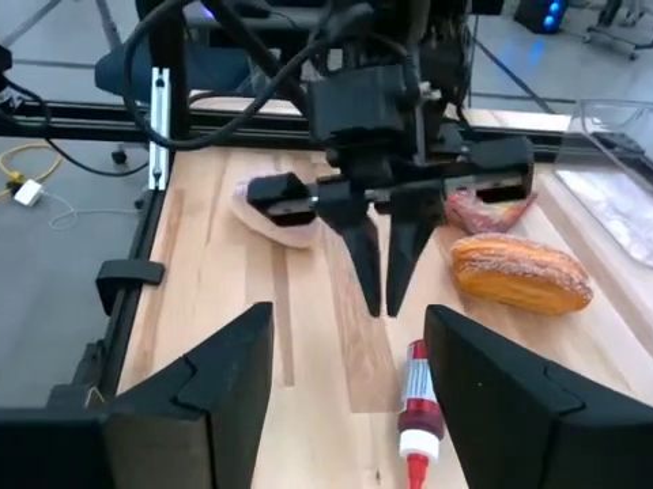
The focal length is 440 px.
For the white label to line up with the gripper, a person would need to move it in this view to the left.
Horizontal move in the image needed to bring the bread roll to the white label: left.
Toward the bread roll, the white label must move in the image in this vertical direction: up.
